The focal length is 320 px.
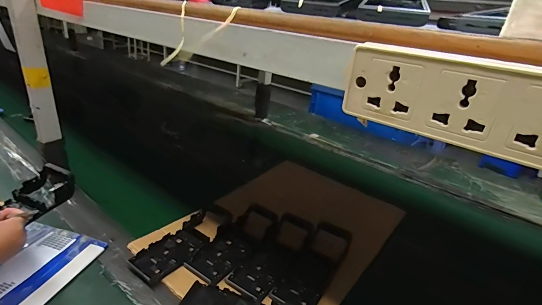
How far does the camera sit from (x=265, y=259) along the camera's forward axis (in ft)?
2.065

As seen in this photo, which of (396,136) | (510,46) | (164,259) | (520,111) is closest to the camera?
(520,111)

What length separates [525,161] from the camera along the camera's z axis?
0.186 metres

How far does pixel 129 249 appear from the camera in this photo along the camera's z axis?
24.71 inches

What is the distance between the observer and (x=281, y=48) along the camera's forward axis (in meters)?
0.300

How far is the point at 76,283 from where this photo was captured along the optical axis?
54.4cm

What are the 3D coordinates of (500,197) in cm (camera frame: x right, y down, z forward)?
(75.9, 14.8, 106.6)

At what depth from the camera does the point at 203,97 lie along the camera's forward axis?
1.989 m

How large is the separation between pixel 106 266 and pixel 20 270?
0.143 meters

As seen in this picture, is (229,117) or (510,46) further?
(229,117)

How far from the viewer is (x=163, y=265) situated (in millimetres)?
586

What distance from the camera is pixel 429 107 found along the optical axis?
0.210 m

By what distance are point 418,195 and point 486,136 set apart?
90.5cm

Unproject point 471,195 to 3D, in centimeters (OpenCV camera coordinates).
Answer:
(64.4, 13.9, 103.1)

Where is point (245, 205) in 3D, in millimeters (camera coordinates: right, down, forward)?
(-59, 124, 738)

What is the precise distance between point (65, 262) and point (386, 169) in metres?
0.999

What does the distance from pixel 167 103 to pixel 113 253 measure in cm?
136.9

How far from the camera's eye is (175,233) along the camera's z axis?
669 millimetres

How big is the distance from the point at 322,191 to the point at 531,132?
0.603m

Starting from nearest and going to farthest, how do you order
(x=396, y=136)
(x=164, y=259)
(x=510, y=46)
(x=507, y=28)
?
1. (x=510, y=46)
2. (x=507, y=28)
3. (x=164, y=259)
4. (x=396, y=136)

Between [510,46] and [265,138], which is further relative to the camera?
[265,138]

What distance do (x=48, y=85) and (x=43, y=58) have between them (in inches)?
2.43

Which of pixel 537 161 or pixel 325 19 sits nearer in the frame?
pixel 537 161
